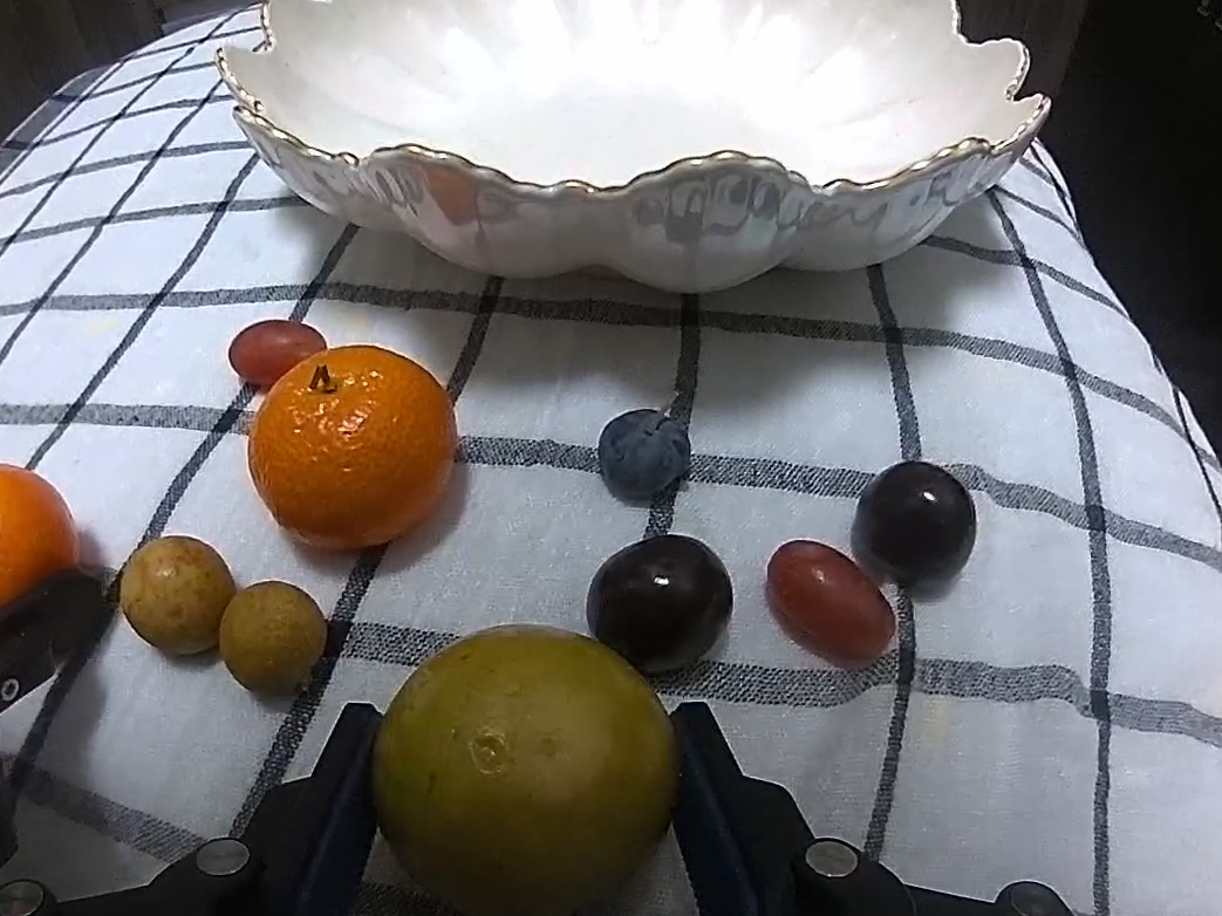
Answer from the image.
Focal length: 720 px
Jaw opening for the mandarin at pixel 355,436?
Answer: 45 millimetres
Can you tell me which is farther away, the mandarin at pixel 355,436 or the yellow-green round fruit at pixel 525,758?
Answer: the mandarin
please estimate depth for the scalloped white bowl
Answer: 259 millimetres
